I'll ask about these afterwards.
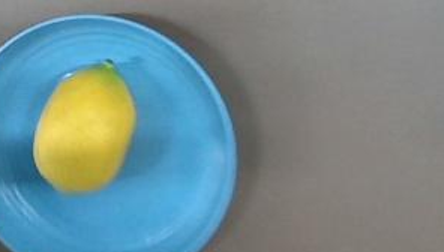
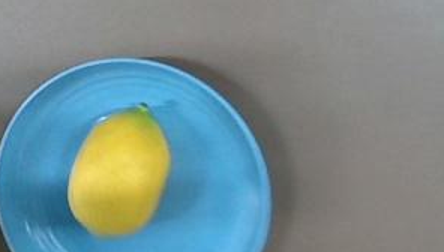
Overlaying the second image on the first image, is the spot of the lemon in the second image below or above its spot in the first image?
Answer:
below
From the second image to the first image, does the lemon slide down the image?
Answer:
no
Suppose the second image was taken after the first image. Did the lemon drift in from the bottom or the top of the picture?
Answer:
the top
